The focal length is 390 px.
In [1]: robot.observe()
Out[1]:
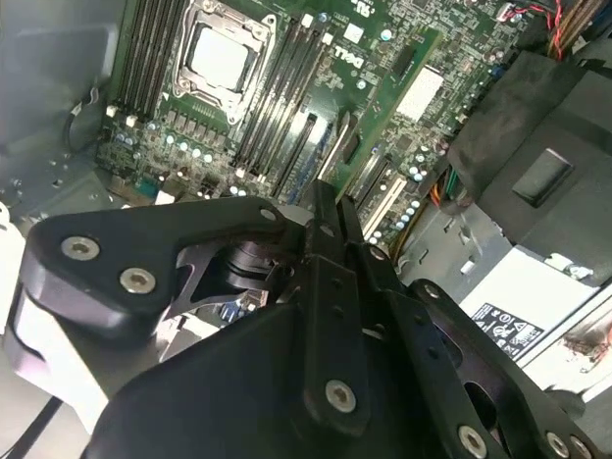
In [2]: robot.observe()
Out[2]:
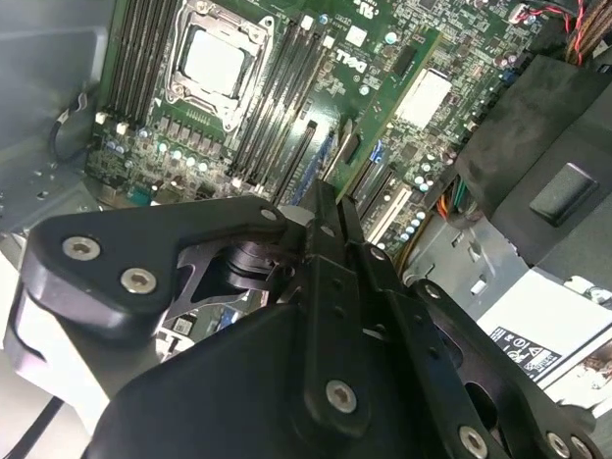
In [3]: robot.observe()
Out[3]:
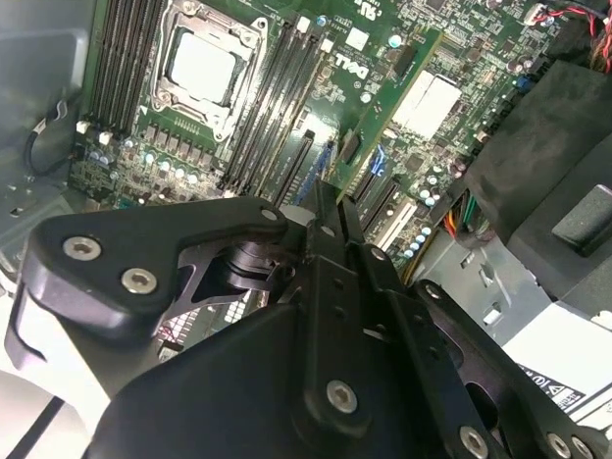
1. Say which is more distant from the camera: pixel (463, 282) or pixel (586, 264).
pixel (463, 282)
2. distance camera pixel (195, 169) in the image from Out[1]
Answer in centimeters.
40.2
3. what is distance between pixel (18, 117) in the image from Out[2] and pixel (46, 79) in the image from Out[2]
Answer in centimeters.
3.5
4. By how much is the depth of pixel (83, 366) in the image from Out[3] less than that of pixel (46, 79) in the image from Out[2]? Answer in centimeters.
21.5
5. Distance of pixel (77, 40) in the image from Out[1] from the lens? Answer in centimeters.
29.5
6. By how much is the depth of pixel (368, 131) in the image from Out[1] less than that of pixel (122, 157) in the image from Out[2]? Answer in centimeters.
21.1
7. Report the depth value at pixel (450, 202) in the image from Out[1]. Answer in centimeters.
31.8
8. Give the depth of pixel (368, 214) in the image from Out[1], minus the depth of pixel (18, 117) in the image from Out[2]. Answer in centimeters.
13.8
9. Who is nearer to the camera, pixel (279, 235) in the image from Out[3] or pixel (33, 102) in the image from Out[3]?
pixel (279, 235) in the image from Out[3]
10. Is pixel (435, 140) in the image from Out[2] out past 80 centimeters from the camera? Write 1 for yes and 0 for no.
0
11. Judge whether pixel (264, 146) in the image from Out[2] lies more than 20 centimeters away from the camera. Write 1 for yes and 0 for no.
1
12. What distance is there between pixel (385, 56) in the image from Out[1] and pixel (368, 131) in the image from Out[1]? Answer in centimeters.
19.5
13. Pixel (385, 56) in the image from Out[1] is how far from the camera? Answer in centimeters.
32.8
